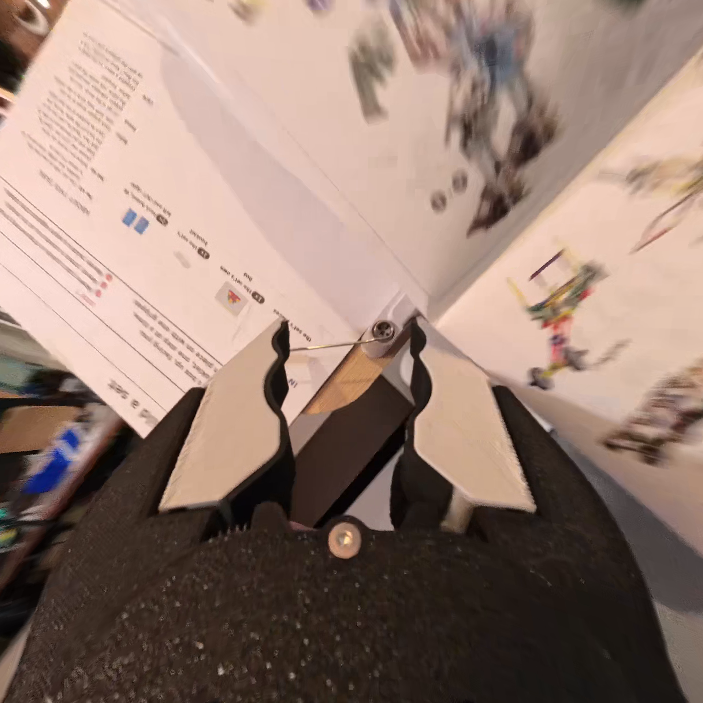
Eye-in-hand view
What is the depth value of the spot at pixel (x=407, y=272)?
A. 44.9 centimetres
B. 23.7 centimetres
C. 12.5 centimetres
C. 12.5 centimetres
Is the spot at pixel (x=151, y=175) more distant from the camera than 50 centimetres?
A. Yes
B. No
B. No
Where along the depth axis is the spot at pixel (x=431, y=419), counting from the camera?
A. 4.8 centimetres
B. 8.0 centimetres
B. 8.0 centimetres
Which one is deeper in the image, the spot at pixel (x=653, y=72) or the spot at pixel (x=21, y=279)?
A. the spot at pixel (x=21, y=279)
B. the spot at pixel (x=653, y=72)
A. the spot at pixel (x=21, y=279)
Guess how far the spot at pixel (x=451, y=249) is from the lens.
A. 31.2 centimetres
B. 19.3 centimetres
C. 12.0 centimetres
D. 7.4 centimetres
C. 12.0 centimetres
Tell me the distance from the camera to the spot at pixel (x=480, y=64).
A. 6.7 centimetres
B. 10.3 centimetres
B. 10.3 centimetres
